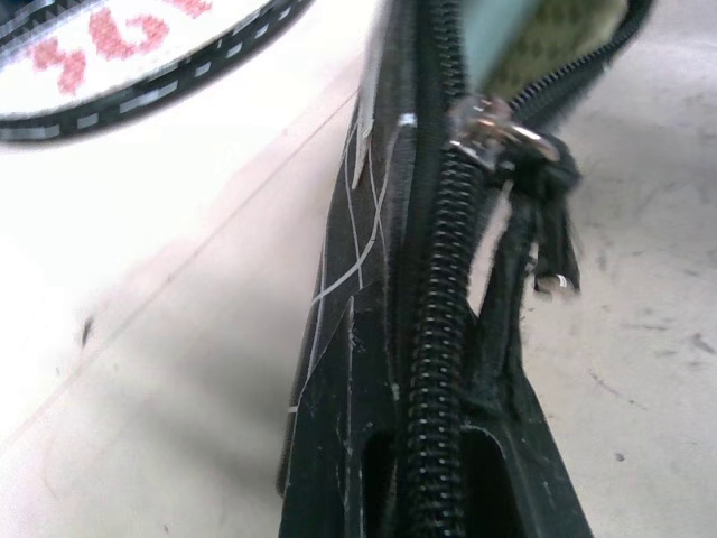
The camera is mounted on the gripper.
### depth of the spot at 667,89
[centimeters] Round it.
20 centimeters

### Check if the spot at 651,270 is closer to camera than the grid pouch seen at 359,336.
No

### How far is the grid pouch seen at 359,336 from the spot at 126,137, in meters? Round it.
0.27 meters

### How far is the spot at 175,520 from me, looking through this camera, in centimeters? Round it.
14 centimeters

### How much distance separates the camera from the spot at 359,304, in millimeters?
73 millimeters

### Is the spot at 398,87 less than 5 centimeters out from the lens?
No

